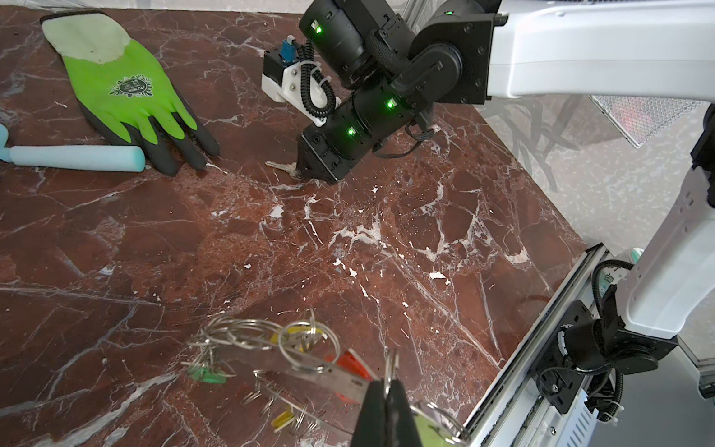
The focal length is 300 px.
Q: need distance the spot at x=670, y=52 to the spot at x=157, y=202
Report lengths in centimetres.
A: ~46.6 centimetres
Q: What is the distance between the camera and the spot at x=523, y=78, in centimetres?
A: ~21.8 centimetres
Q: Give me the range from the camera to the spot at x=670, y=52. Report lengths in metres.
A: ~0.173 metres
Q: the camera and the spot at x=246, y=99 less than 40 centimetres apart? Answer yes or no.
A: no
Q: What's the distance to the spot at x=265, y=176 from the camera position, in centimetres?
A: ~42.8 centimetres
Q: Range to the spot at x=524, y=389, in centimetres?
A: ~40.8 centimetres
